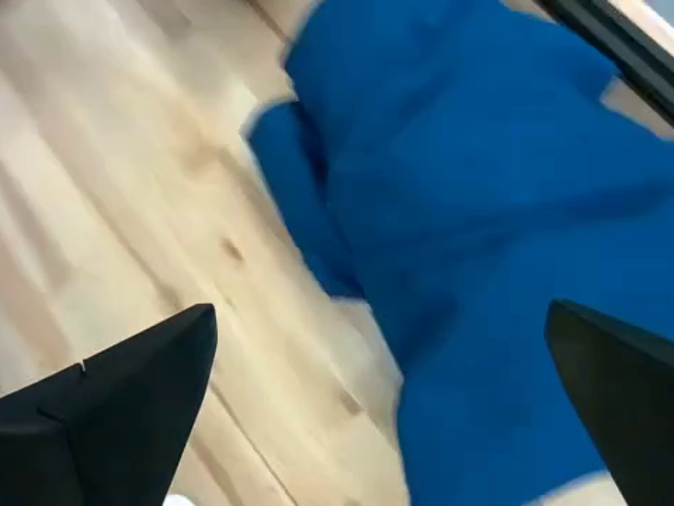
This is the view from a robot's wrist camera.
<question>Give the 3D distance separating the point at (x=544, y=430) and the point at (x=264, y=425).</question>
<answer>I get 206 mm.</answer>
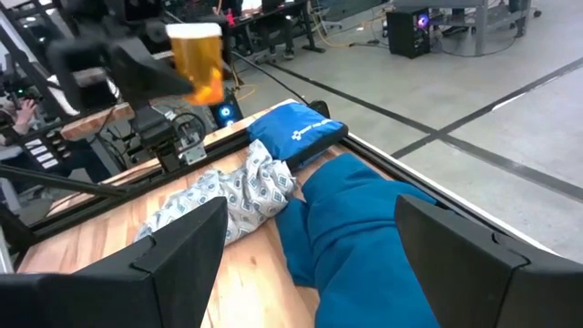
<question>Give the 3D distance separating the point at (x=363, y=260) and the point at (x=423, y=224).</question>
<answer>I get 250 mm.</answer>
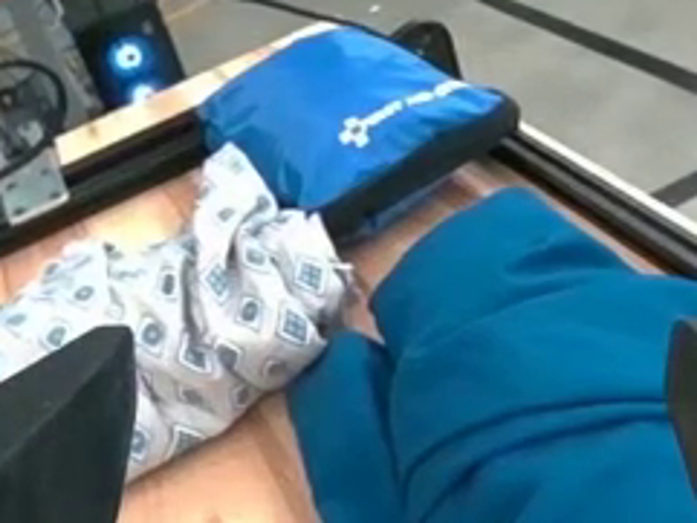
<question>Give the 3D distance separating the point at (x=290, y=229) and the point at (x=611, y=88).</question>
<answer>I get 2125 mm.</answer>
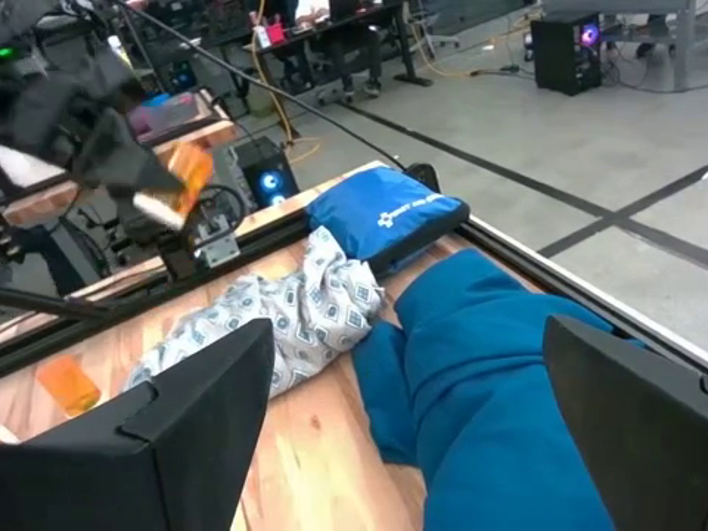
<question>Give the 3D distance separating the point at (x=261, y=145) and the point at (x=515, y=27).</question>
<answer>I get 3785 mm.</answer>
